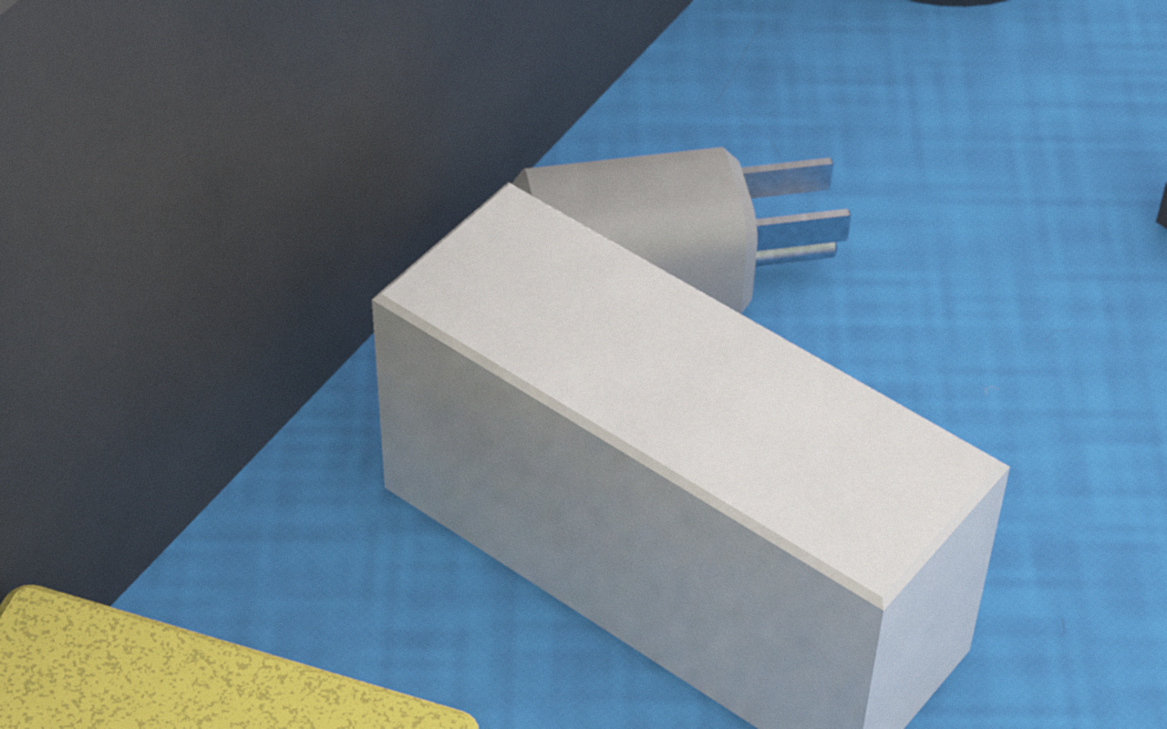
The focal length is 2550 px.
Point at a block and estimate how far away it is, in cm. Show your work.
Position in the image: (682, 472)
Edge pixels: (372, 307), (970, 646)
Apparent size = √((970 − 372)² + (646 − 307)²) = 687 px
Real size ≈ 10.5 cm
Depth = focal length × real size ÷ apparent size = 2550 × 10.5 ÷ 687 = 39.0 cm
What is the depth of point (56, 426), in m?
0.365
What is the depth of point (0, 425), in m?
0.352
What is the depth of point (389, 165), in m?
0.420
